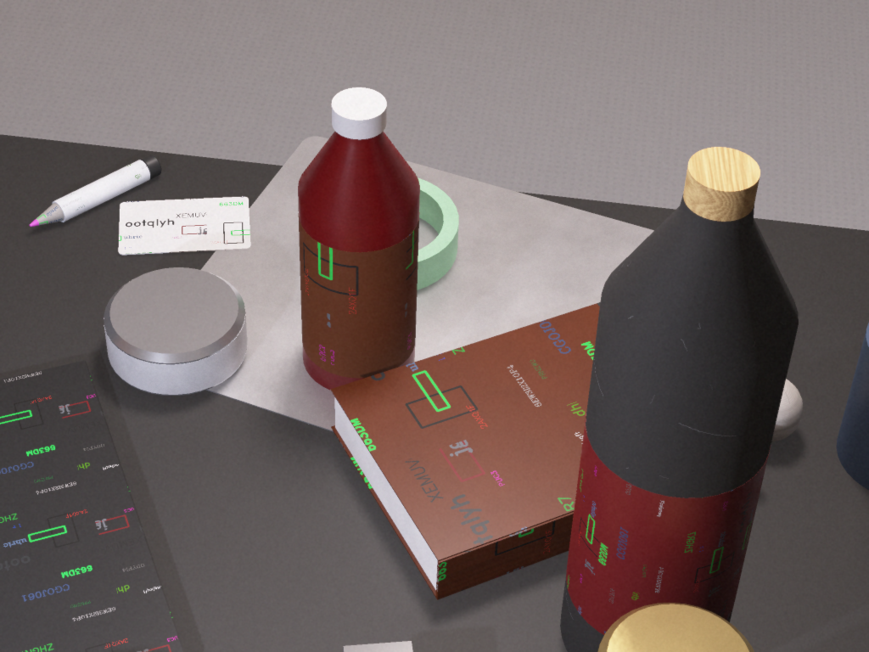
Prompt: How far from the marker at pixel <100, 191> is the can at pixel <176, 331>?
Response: roughly 17.5 centimeters

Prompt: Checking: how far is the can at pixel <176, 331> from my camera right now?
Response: Estimated at 105.8 centimeters.

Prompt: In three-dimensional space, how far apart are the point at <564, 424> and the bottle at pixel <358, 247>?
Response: That's roughly 15.5 centimeters.

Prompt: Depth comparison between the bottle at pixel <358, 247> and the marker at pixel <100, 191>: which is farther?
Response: The marker is further away.

